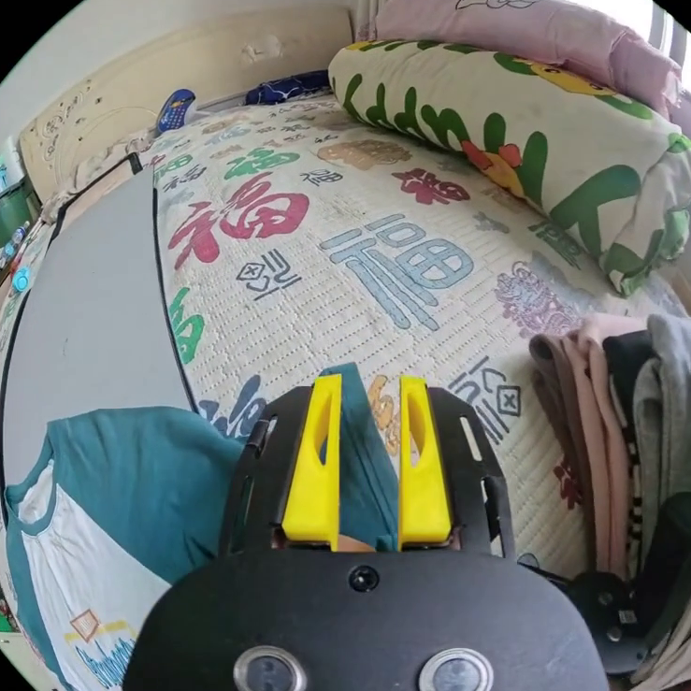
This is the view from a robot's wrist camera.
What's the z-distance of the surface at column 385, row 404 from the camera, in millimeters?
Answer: 351
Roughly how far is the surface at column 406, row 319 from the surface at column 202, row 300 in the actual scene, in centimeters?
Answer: 37.5
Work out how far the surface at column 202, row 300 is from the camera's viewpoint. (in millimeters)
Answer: 459
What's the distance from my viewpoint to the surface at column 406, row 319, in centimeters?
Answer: 42.2
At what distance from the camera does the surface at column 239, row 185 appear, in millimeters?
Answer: 704
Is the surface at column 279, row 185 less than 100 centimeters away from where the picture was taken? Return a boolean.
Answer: true
